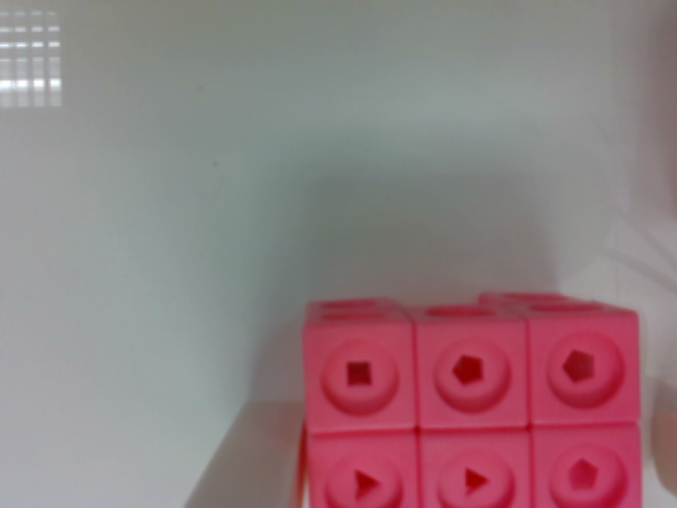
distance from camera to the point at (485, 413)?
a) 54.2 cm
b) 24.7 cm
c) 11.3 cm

c

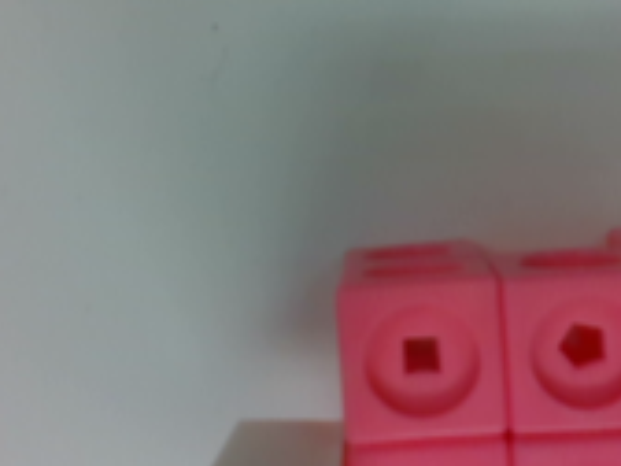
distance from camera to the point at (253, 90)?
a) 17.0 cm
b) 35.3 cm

a

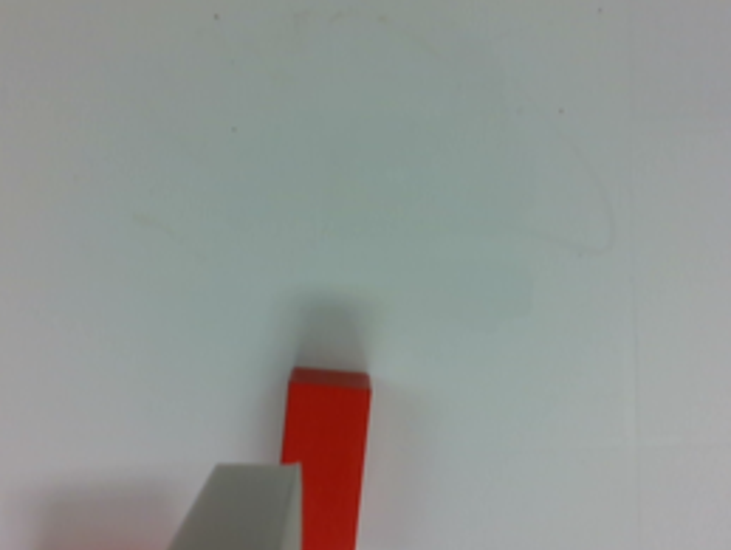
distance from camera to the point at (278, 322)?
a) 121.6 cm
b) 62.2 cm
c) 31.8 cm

c

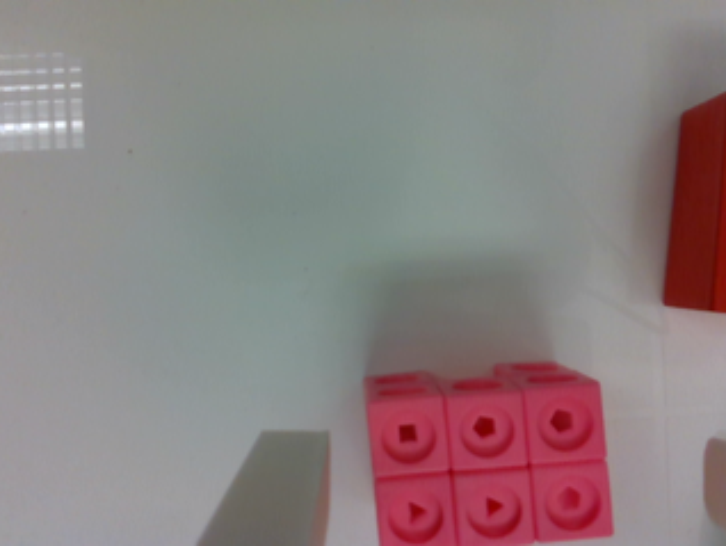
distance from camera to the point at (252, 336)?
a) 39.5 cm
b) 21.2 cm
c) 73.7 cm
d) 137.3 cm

b

